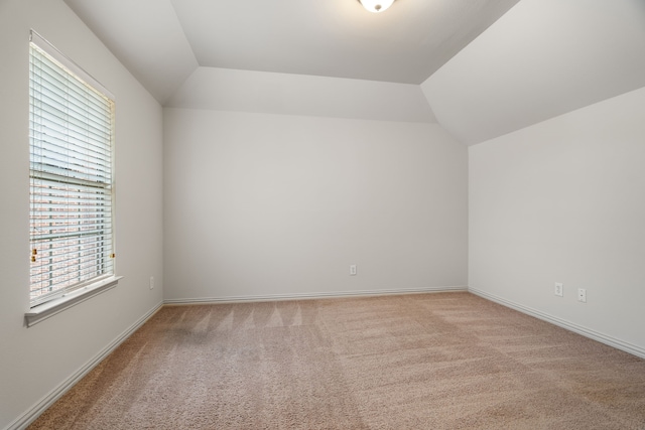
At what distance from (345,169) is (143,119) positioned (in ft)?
7.51

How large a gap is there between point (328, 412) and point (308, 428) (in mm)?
162

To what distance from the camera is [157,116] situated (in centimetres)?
317

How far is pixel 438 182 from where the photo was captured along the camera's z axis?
3984 millimetres

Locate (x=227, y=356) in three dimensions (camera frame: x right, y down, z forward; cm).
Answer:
(-74, 110, 221)

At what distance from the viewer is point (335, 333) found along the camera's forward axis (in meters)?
2.65

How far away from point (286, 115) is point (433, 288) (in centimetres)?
305

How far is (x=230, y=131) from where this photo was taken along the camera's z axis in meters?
3.47

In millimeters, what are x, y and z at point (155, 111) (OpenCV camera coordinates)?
(-1816, -1130, 3107)

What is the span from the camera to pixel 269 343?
243 cm

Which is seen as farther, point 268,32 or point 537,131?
point 537,131

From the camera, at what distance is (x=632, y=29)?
1.88 m

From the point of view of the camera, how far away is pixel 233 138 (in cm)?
348

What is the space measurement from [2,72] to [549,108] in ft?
13.0

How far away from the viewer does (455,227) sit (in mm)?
4023

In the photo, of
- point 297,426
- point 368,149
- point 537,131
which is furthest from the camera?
point 368,149

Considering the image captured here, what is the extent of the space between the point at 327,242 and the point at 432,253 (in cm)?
151

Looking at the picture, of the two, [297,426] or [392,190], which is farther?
[392,190]

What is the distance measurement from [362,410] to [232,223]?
2505 millimetres

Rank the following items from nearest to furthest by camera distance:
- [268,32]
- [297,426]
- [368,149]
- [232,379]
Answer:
[297,426] < [232,379] < [268,32] < [368,149]

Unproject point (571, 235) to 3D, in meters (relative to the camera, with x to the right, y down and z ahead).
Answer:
(2.35, 0.19, 2.69)

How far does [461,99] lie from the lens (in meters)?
3.28

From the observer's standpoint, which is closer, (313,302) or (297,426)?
(297,426)
